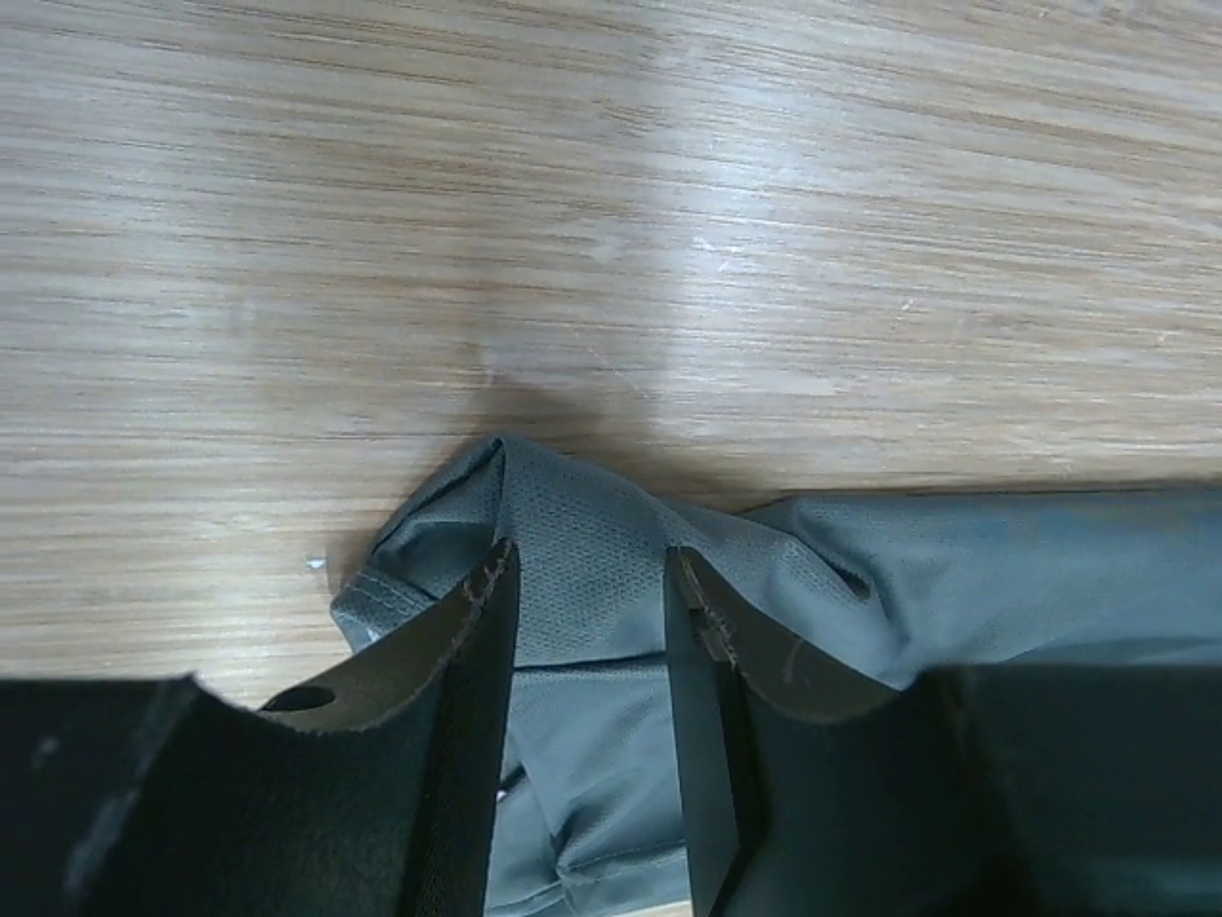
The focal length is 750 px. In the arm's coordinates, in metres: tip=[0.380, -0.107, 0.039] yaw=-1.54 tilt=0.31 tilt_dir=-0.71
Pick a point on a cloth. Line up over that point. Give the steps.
Cloth: at (905, 587)
Where the gripper would land: (589, 532)
Gap right in the picture ≈ 0.091 m
Gap up in the picture ≈ -0.047 m
Picture right, in the arm's axes = (cos(yaw), sin(yaw)) = (cos(-1.54), sin(-1.54)) = (0.031, -1.000)
Picture up, in the arm's axes = (-sin(yaw), cos(yaw)) = (1.000, 0.031)
Move = gap right × picture right + gap up × picture up = 0.091 × (0.031, -1.000) + (-0.047) × (1.000, 0.031) = (-0.044, -0.092) m
Target = tip + move = (0.380, -0.107) + (-0.044, -0.092) = (0.336, -0.199) m
Length of the move = √((-0.044)² + (-0.092)²) = 0.102 m
Lined up before moving (within 0.02 m)? 0.102 ≥ 0.02, so no
